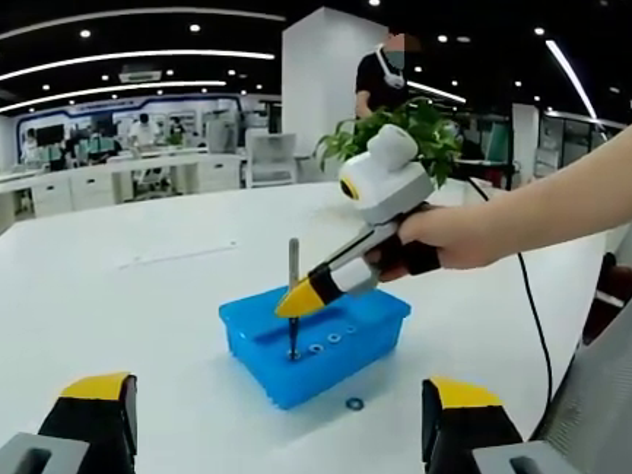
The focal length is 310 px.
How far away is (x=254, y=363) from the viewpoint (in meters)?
0.25

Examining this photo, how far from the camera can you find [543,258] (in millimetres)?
581

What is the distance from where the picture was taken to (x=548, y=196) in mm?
205

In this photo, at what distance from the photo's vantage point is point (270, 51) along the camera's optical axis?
4.44 m

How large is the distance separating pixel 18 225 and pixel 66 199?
1625mm

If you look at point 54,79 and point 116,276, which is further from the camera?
point 54,79

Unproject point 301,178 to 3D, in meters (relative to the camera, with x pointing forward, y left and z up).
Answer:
(3.079, 0.142, 0.589)

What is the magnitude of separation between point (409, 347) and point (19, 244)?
0.90 meters

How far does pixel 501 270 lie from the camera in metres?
0.52

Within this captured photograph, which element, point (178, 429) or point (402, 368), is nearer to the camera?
point (178, 429)

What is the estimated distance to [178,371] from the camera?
266 millimetres

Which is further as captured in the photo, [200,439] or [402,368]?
[402,368]

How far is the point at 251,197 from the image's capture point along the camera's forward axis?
3.433 feet

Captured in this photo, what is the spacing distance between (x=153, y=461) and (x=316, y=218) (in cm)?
70.2

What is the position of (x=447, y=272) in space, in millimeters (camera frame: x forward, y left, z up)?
(517, -237, -63)

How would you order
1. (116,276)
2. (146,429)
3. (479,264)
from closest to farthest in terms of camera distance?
1. (146,429)
2. (479,264)
3. (116,276)

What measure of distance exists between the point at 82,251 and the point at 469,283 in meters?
0.76

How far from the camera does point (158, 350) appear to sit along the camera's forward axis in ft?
0.95

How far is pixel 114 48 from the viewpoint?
3306 mm

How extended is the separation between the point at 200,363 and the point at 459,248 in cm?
27.2

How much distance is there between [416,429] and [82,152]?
5705 millimetres

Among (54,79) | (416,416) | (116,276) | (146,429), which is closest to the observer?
(146,429)

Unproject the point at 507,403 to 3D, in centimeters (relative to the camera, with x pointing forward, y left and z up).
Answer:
(22.9, -19.3, -16.2)
